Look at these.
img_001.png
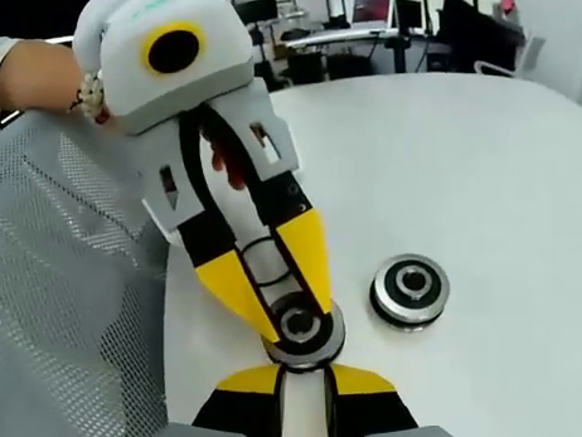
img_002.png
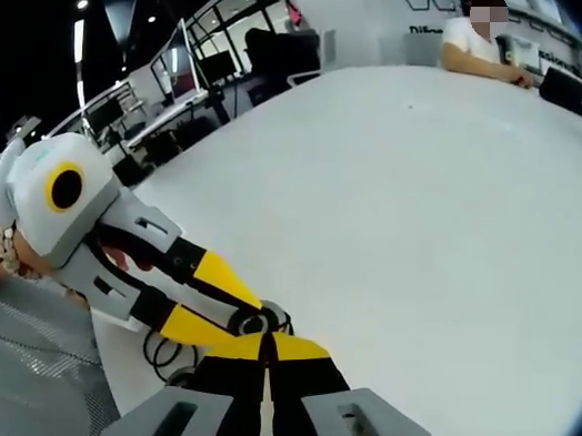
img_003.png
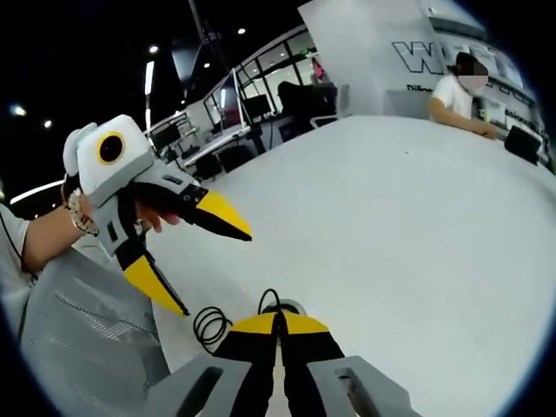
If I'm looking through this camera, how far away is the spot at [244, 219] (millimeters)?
322 millimetres
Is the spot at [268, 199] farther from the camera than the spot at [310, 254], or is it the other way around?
the spot at [268, 199]
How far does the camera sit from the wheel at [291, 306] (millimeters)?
148 millimetres
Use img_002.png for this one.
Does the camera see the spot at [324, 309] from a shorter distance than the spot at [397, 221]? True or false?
true
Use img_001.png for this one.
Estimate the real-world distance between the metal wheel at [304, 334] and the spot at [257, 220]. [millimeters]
117 millimetres
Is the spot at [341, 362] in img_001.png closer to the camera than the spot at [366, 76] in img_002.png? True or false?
true
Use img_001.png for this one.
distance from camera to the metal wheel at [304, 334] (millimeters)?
115 millimetres
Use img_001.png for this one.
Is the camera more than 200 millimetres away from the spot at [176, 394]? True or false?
false
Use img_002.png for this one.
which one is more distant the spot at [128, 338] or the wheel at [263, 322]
the spot at [128, 338]
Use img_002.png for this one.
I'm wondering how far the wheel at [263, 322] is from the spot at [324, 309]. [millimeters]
43 millimetres
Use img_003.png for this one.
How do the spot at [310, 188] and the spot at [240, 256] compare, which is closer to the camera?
the spot at [240, 256]
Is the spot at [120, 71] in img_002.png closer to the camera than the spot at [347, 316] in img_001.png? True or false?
false
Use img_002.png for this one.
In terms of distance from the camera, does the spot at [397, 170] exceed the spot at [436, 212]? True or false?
true
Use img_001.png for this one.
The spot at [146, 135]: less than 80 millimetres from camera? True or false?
false
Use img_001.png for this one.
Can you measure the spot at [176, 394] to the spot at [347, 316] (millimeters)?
109 millimetres
